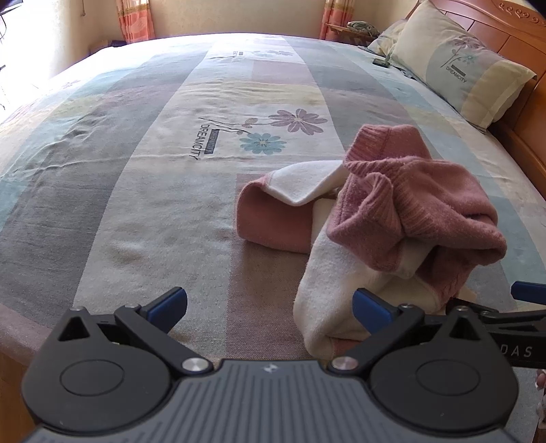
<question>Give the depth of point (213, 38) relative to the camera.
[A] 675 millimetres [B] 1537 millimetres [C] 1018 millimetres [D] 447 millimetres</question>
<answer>C</answer>
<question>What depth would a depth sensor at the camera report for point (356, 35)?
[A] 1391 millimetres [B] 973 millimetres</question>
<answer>A</answer>
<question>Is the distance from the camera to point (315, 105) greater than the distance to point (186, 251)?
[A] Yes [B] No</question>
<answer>A</answer>
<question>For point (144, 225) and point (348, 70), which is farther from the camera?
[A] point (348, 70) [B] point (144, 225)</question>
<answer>A</answer>
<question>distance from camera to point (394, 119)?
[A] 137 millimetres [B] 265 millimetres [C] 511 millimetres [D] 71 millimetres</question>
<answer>C</answer>
